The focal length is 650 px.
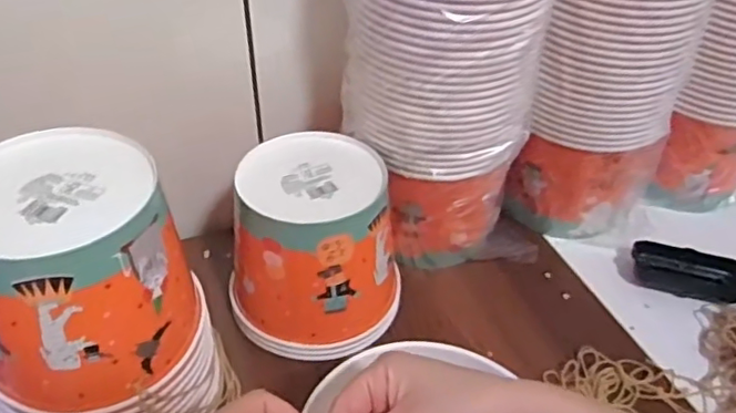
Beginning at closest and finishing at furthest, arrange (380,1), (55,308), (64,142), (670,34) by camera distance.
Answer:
(55,308)
(64,142)
(380,1)
(670,34)

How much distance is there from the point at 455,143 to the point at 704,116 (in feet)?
1.004

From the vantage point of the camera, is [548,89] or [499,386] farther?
[548,89]

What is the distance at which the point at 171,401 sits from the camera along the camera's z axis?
472 mm

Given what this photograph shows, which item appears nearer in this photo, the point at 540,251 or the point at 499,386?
the point at 499,386

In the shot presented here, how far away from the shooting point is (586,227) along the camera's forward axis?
715 millimetres

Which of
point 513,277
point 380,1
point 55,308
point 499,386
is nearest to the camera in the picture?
point 499,386

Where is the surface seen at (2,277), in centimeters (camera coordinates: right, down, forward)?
(-20.8, 4.0, 37.1)

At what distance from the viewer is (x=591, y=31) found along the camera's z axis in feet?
1.833

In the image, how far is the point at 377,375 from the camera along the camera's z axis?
34.6 centimetres

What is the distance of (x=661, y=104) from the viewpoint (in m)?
0.605

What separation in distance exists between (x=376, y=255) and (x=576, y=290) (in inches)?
9.37

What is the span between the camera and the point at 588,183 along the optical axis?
0.659m

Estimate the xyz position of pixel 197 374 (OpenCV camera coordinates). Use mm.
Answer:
(-132, 131, 507)

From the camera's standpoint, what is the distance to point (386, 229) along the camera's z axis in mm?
564

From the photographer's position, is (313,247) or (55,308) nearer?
(55,308)

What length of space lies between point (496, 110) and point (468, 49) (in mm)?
69

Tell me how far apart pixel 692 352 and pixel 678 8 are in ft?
1.038

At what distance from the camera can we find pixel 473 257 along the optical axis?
0.683m

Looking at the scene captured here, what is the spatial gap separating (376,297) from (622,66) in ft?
0.990

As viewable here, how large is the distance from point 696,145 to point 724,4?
15.5cm

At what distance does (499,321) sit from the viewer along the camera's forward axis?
65.0 centimetres

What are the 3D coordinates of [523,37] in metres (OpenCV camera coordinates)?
(0.123, -0.134, 0.509)
